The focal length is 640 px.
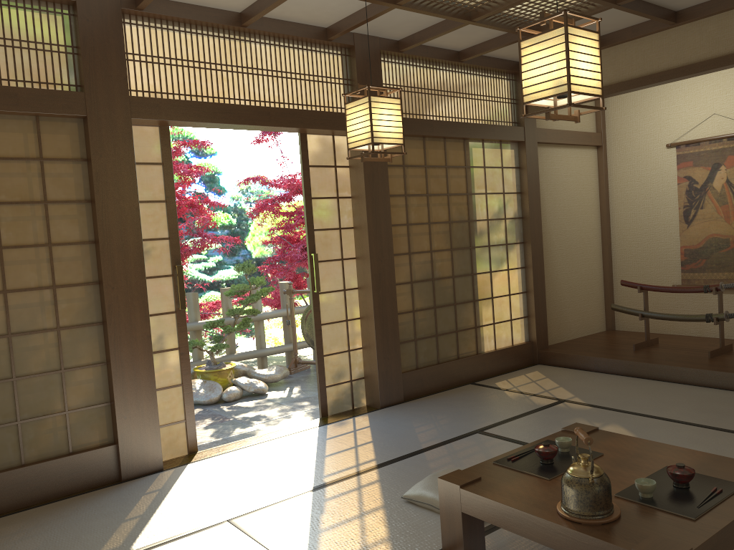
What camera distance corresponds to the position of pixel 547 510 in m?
2.33

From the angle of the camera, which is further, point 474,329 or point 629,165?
point 629,165

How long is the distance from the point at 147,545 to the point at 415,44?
4033 mm

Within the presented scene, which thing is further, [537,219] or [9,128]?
[537,219]

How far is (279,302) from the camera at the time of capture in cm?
909

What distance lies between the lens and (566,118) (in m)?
2.49

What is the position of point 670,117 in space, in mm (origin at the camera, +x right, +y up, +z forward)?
(3128, 1628, 6549)

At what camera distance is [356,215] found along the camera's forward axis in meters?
5.16

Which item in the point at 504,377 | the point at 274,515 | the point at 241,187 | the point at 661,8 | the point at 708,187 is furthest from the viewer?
the point at 241,187

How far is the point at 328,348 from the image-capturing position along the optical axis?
16.7 feet

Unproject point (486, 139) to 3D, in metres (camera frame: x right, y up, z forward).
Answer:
(1.12, 1.27, 5.94)

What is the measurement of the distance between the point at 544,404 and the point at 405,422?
1.12m

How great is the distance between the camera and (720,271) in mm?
6284

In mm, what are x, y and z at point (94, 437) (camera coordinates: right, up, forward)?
(-1669, -998, 3889)

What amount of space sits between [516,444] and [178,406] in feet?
7.42

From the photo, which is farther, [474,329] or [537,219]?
[537,219]

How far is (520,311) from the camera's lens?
6372 mm

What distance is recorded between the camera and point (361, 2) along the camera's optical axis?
171 inches

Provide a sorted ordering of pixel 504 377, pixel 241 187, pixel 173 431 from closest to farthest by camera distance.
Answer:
pixel 173 431
pixel 504 377
pixel 241 187

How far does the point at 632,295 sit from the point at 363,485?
4.69 m

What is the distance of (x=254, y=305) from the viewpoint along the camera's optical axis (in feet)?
24.9

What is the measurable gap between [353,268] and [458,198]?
4.23ft

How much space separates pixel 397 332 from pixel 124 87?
2743mm
